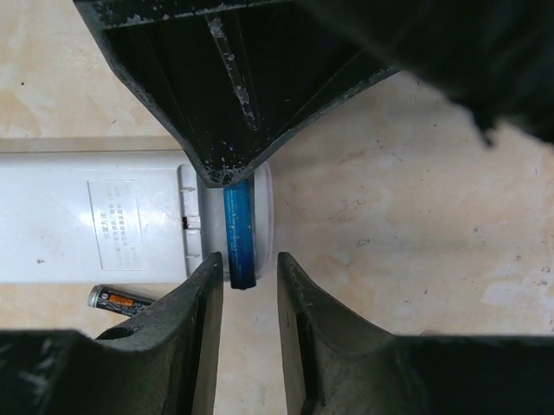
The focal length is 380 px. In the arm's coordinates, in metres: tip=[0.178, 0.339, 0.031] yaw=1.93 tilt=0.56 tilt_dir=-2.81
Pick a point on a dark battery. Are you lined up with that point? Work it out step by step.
Dark battery: pixel (108, 298)
Going straight down, the gripper lands at: (250, 261)
Offset right in the picture ≈ -0.064 m
Offset up in the picture ≈ -0.024 m
Picture right, in the arm's axes = (cos(yaw), sin(yaw)) = (cos(1.93), sin(1.93)) = (-0.352, 0.936)
Picture up, in the arm's axes = (-sin(yaw), cos(yaw)) = (-0.936, -0.352)
Move = offset right × picture right + offset up × picture up = -0.064 × (-0.352, 0.936) + (-0.024) × (-0.936, -0.352) = (0.045, -0.051) m
Goal = tip + move = (0.178, 0.339) + (0.045, -0.051) = (0.223, 0.288) m
Length of the move = √(0.045² + (-0.051)²) = 0.068 m
Lined up (within 0.02 m)? 0.068 ≥ 0.02, so no
